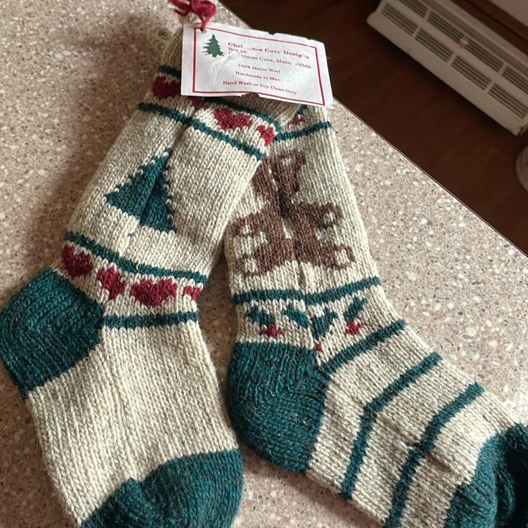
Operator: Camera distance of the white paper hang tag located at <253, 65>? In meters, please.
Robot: around 0.532 m
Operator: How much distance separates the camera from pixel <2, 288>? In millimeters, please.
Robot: around 489 mm
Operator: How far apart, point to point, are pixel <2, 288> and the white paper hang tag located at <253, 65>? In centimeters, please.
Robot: around 19.2 cm
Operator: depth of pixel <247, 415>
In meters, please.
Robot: around 0.467 m
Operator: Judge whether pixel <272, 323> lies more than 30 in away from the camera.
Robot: no
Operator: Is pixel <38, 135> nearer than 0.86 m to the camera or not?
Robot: yes
